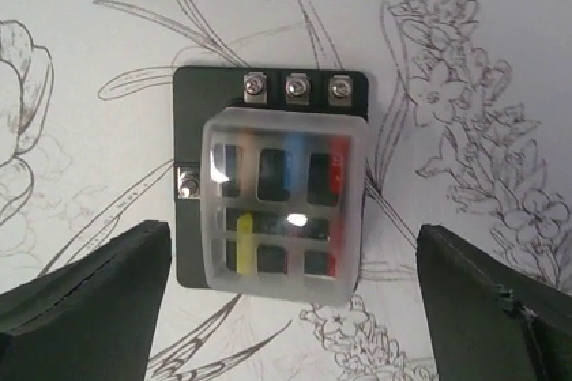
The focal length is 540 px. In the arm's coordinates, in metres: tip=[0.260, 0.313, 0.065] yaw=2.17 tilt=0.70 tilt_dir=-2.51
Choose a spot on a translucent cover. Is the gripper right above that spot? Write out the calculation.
Translucent cover: pixel (279, 170)
Where the gripper would land: (286, 212)
Gap right in the image ≈ -0.002 m
Gap up in the image ≈ 0.013 m
Image right, in the arm's axes = (cos(yaw), sin(yaw)) = (cos(2.17), sin(2.17)) = (-0.564, 0.826)
Image up, in the arm's axes = (-sin(yaw), cos(yaw)) = (-0.826, -0.564)
Move = gap right · image right + gap up · image up = -0.002 · (-0.564, 0.826) + 0.013 · (-0.826, -0.564) = (-0.010, -0.009) m
New position = tip + move = (0.260, 0.313) + (-0.010, -0.009) = (0.250, 0.304) m
Distance to move = √((-0.010)² + (-0.009)²) = 0.013 m
Lined up (within 0.02 m)? 0.013 < 0.02, so yes
